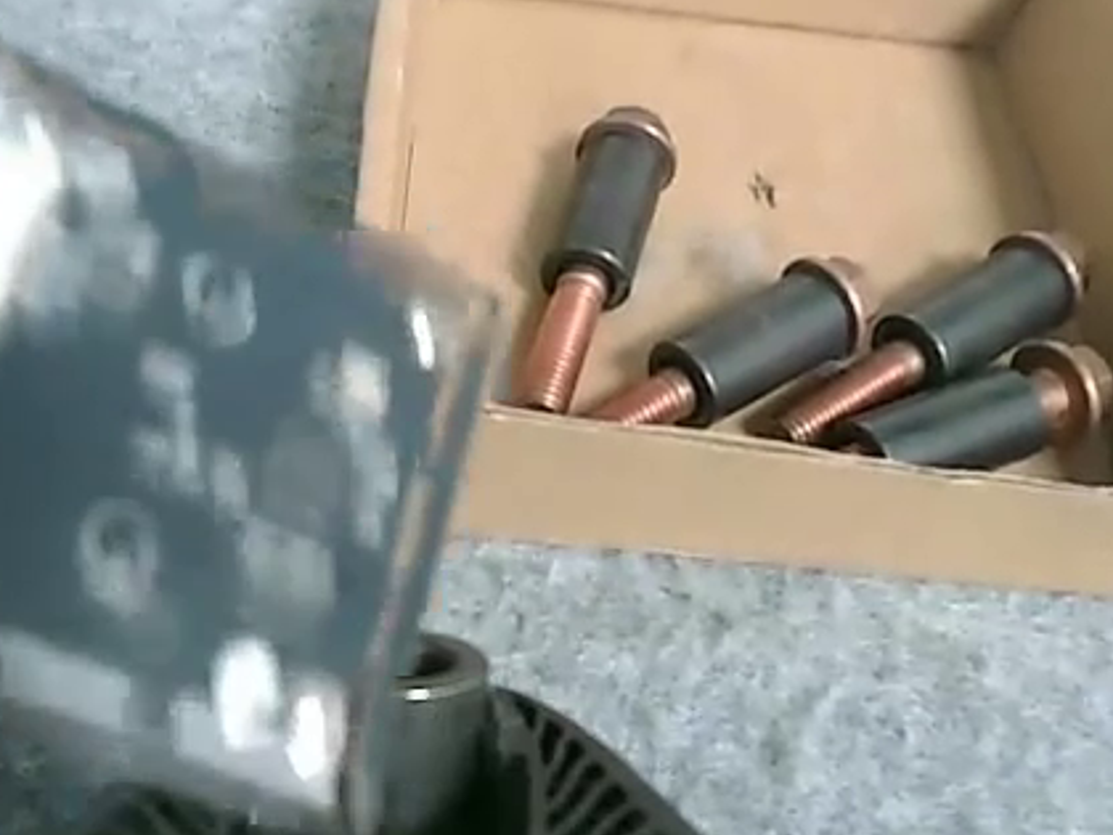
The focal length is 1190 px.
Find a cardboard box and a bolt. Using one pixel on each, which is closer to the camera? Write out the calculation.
Cardboard box: at (899, 67), depth: about 28.8 cm
Bolt: at (624, 155), depth: about 23.8 cm
Comparison: 23.8 < 28.8
Closer: bolt
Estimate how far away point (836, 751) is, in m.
0.19
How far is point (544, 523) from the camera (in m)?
0.20
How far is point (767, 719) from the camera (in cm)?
19.3
